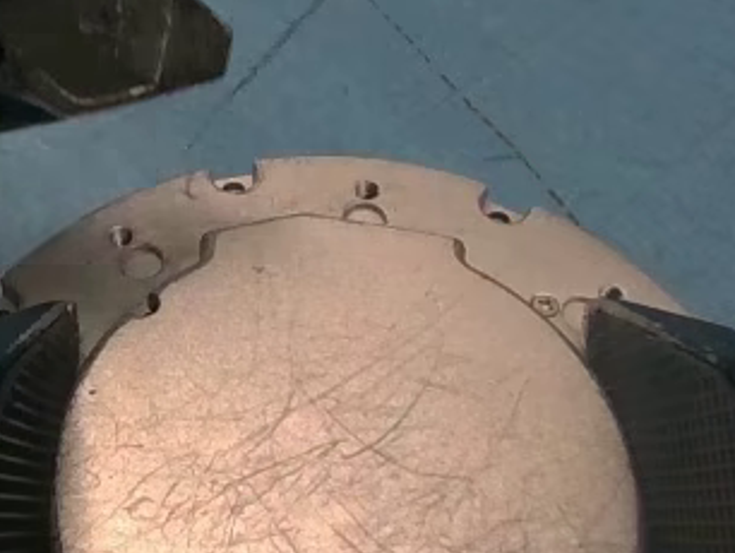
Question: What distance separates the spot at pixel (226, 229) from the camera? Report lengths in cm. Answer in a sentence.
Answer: From where the picture was taken, the spot at pixel (226, 229) is about 10.9 cm away.

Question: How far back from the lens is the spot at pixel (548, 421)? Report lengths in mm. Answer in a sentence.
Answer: The spot at pixel (548, 421) sits 96 mm from the camera.

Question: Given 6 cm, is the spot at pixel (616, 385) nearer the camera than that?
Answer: no

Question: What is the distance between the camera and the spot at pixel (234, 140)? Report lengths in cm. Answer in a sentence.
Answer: From the viewpoint of this photo, the spot at pixel (234, 140) is 17.0 cm away.

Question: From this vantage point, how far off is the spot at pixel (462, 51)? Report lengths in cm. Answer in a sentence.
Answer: Along the camera's viewing axis, the spot at pixel (462, 51) is 19.6 cm out.

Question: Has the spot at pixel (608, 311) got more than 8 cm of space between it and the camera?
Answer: yes

